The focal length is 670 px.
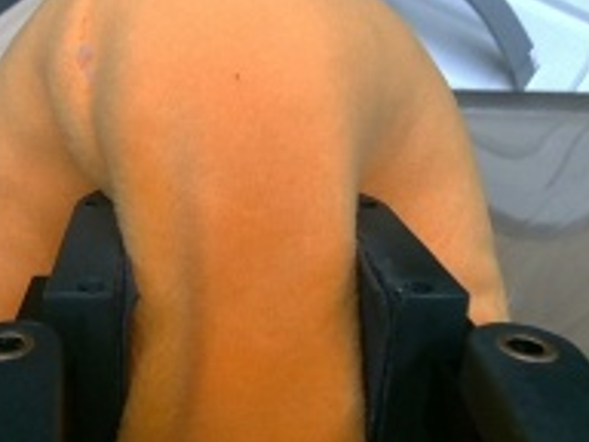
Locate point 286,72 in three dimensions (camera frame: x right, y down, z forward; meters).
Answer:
(-0.001, -0.020, 0.090)

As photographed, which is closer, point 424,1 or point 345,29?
point 345,29

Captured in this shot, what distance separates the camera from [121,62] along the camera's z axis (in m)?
0.09

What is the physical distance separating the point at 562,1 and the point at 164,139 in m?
0.41

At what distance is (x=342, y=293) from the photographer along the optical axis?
0.09m

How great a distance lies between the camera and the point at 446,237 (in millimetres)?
123

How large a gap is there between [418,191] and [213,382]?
56 mm

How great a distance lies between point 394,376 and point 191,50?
0.05 metres

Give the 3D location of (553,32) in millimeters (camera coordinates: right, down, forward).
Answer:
(149, -112, 424)

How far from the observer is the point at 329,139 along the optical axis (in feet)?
0.30

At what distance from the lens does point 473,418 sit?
75 millimetres

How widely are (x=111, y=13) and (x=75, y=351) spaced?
0.05 meters

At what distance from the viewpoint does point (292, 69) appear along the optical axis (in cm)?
9.0

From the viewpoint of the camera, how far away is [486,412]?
0.237ft

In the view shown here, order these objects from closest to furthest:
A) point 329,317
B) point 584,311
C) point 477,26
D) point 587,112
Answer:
1. point 329,317
2. point 587,112
3. point 584,311
4. point 477,26

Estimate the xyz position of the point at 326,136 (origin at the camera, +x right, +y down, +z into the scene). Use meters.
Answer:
(0.004, -0.011, 0.090)

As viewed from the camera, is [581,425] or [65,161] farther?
[65,161]

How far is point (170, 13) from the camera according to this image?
0.294ft

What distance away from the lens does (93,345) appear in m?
0.08

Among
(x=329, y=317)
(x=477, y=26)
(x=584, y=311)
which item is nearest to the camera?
(x=329, y=317)

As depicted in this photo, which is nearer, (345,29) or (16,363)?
(16,363)

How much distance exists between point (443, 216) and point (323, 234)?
4.2cm
